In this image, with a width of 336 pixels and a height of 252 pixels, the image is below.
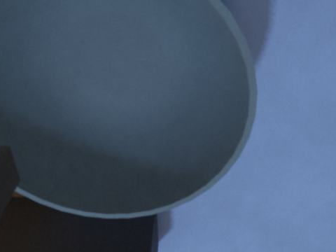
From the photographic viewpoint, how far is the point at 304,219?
0.836 ft

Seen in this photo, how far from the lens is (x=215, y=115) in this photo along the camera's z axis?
184 mm

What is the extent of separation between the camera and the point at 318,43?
18.6cm

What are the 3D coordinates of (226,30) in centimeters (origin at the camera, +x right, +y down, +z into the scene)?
(2.3, -3.7, 14.8)

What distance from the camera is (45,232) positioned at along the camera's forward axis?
0.226 metres

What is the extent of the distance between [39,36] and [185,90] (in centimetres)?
7.4

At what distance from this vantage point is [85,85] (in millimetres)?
201

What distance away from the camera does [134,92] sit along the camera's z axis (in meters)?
0.202

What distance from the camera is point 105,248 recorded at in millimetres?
216

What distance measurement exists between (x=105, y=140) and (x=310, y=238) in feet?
0.528

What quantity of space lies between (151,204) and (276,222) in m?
0.109

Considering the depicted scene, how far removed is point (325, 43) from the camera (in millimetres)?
186

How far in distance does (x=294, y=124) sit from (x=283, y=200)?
0.193ft

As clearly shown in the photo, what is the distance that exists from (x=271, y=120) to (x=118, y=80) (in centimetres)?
8.7

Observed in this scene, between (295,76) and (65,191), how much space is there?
13.1 cm

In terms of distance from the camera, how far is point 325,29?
182 millimetres

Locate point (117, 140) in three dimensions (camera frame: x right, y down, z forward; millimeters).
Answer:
(-27, 8, 210)

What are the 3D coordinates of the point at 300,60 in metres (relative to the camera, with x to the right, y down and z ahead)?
(0.067, -0.033, 0.192)
